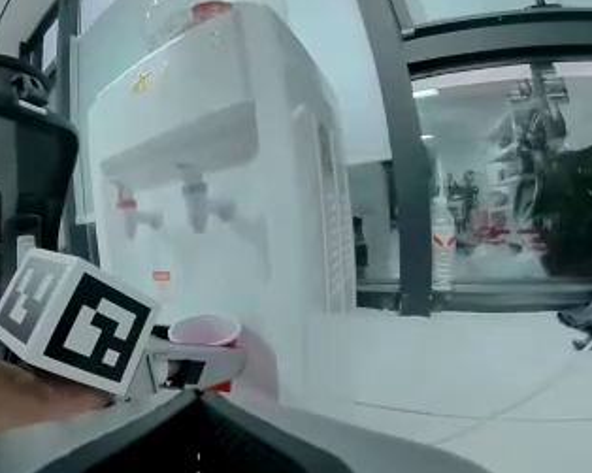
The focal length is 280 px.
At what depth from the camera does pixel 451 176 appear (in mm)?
744

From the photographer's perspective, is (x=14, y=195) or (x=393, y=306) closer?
(x=14, y=195)

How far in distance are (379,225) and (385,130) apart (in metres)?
0.249

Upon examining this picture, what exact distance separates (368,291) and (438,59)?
630 mm

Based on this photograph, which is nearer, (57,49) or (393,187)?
(393,187)

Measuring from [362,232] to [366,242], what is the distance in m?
0.028

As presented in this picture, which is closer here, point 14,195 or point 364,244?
point 14,195

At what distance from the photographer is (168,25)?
12.71 inches

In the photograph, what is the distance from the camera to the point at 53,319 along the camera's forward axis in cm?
11.2

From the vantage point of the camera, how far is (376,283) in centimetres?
83.4

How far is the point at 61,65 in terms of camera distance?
1218mm

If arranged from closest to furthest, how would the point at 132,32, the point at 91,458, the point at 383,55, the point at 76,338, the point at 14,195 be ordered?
the point at 91,458
the point at 76,338
the point at 14,195
the point at 383,55
the point at 132,32

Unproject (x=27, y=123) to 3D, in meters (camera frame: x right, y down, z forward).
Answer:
(-0.648, -0.310, 0.487)

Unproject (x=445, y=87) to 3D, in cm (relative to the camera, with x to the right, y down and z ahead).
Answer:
(40.3, -37.5, 70.8)

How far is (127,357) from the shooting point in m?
0.145

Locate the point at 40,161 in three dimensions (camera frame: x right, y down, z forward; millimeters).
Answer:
(-659, -221, 549)

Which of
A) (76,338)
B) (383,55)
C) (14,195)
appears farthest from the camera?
(383,55)

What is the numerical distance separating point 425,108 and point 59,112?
70.64 inches

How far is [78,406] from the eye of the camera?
0.421 feet

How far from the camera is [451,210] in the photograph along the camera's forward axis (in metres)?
0.746

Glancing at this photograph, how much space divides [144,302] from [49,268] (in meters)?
0.064

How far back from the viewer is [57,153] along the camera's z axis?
0.605m

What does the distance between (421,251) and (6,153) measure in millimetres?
1058
